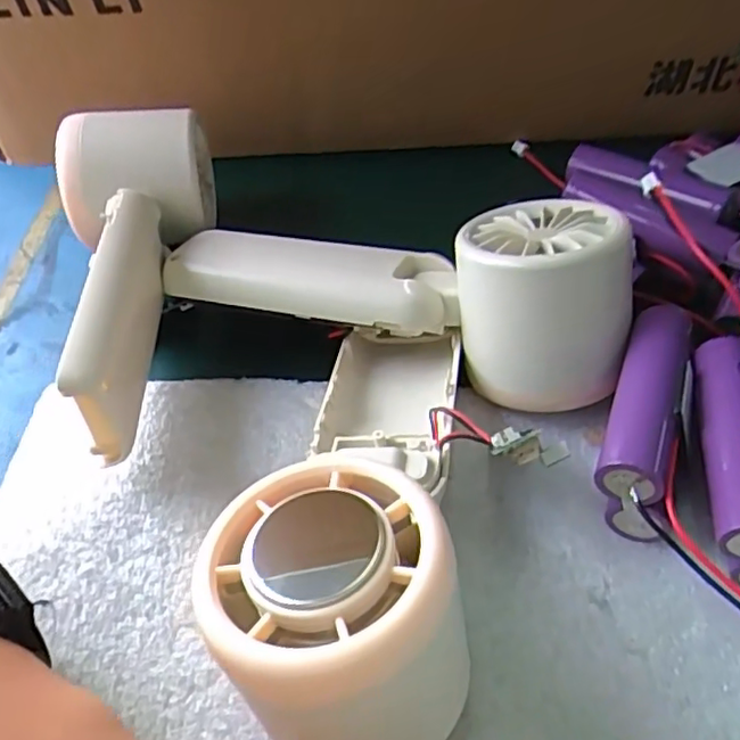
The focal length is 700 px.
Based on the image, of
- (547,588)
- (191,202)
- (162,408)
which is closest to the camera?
(547,588)

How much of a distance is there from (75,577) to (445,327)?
143 millimetres

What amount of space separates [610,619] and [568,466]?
0.164ft

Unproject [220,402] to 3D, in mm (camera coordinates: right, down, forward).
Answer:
(-54, 12, 253)

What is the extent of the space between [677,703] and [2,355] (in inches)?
51.52

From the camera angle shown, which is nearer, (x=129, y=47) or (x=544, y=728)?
(x=544, y=728)

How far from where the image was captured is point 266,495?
166 mm

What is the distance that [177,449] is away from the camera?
241 millimetres

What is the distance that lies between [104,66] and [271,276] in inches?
6.04

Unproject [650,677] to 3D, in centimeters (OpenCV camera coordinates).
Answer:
(7.4, 8.1, 18.5)

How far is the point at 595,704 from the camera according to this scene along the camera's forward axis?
18.1cm

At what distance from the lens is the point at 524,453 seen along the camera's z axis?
0.636 feet

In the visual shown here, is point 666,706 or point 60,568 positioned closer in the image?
point 666,706

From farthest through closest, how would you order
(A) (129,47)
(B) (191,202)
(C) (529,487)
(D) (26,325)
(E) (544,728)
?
(D) (26,325) > (A) (129,47) > (B) (191,202) > (C) (529,487) > (E) (544,728)

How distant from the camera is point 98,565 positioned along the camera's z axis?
0.214 metres

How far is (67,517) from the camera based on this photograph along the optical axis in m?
0.224

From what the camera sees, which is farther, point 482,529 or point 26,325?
point 26,325

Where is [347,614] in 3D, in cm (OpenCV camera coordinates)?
(-0.4, 4.8, 13.8)

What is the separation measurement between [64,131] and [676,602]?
0.276 m

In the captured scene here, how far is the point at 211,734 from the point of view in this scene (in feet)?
0.598

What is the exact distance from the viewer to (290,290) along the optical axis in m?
0.250

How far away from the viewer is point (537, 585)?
0.201m
